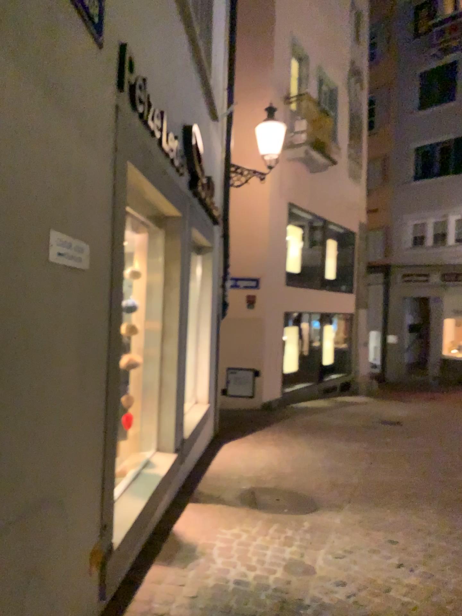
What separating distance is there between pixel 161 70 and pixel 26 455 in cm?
240

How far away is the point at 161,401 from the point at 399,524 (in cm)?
204

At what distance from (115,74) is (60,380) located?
4.45ft

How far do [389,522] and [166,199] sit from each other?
9.15 ft

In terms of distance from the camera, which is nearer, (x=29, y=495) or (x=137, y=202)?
(x=29, y=495)

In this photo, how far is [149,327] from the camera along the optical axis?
4.14m

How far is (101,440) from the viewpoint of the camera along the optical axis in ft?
7.48

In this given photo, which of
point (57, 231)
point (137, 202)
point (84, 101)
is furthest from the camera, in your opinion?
point (137, 202)

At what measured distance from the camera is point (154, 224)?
4043 millimetres

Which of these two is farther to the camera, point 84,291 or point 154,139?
point 154,139

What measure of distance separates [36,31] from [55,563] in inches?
66.4

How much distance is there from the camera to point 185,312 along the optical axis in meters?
4.20

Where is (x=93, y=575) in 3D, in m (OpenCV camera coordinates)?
(-0.58, 1.16, 2.19)

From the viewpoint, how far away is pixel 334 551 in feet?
10.6

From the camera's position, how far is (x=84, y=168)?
1894mm

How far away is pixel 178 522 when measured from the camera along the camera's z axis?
140 inches

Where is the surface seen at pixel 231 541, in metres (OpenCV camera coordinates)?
(0.01, 1.55, 3.32)

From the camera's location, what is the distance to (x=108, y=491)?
93.0 inches

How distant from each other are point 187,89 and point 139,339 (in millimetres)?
1921

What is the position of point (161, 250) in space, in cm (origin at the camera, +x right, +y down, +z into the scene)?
(-54, -40, 406)

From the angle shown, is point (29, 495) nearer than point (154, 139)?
Yes

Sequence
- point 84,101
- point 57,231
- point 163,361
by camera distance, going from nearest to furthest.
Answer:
point 57,231 < point 84,101 < point 163,361

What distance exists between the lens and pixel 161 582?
2711 mm
